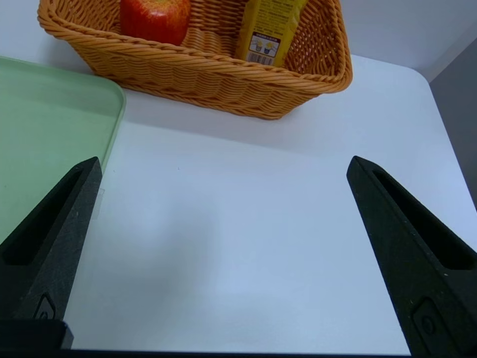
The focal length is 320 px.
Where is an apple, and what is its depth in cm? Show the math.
Location: (154, 19)
Endpoints: (120, 22), (188, 22)
Apparent span = 188 - 120 = 68 px
Physical span ≈ 7.1 cm
Distance = focal length * physical span / apparent span = 320 * 7.1 / 68 = 33.4 cm
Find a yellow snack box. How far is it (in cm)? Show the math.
Location: (271, 15)
Endpoints: (242, 23), (294, 34)
Apparent span = sqrt((294 - 242)^2 + (34 - 23)^2) = 53 px
Physical span ≈ 5.7 cm
Distance = focal length * physical span / apparent span = 320 * 5.7 / 53 = 34.4 cm
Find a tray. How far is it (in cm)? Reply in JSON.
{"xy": [15, 118], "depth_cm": 31.8}
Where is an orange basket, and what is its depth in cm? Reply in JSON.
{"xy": [191, 73], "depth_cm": 31.0}
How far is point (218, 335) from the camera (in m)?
0.248
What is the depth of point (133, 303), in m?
0.251
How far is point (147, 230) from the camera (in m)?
0.283
